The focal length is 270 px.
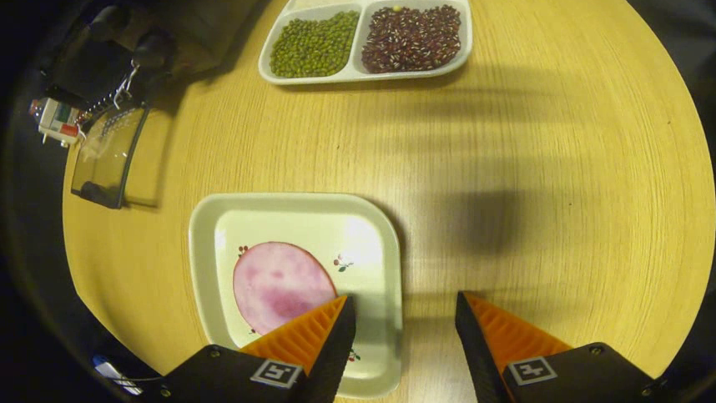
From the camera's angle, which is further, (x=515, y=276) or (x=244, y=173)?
(x=244, y=173)

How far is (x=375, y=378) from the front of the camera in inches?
5.49

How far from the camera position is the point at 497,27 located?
14.2 cm

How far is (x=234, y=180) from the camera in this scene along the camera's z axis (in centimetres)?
18.3

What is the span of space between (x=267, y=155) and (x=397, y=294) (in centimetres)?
13.2

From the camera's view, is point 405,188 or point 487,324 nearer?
point 487,324

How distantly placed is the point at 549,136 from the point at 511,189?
0.05 metres

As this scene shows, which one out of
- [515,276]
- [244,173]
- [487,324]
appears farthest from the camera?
[244,173]

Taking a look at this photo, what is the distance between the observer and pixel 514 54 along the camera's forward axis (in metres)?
0.14

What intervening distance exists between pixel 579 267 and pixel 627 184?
2.94 inches

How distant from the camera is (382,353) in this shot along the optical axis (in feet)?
0.46

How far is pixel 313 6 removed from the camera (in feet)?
0.55

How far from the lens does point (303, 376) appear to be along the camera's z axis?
0.230 feet

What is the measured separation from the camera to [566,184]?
0.405 ft

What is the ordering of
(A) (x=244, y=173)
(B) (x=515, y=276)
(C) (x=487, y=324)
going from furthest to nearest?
(A) (x=244, y=173), (B) (x=515, y=276), (C) (x=487, y=324)

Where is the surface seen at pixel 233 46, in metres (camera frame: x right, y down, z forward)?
(-0.138, -0.175, 0.209)

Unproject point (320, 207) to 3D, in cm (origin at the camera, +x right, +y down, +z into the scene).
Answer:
(-2.2, 0.4, 15.5)

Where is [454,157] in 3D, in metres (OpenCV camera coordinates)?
(0.055, -0.029, 0.144)

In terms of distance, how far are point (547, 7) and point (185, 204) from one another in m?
0.38

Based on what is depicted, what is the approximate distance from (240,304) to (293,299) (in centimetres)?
4.8

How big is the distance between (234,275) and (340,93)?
0.16 m

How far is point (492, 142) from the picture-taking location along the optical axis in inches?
5.45

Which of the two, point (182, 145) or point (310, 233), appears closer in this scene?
point (310, 233)
